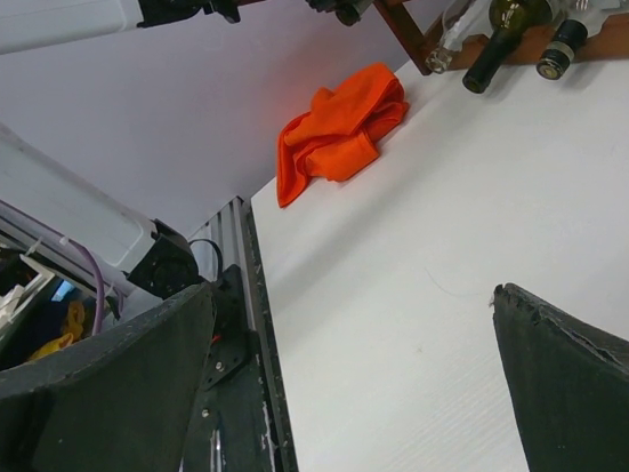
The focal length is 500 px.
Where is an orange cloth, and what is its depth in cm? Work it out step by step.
Pixel: (328, 138)
Edge pixels: (277, 160), (403, 102)
Size in the image = √((403 - 277)² + (160 - 102)²) = 139 px
Real size ≈ 21.1 cm
Distance = focal length · real size / size in the image = 500 · 21.1 / 139 = 75.9 cm
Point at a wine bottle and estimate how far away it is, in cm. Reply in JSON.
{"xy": [529, 0], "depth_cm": 54.6}
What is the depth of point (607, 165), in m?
0.413
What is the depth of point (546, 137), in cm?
48.1
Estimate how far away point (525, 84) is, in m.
0.557
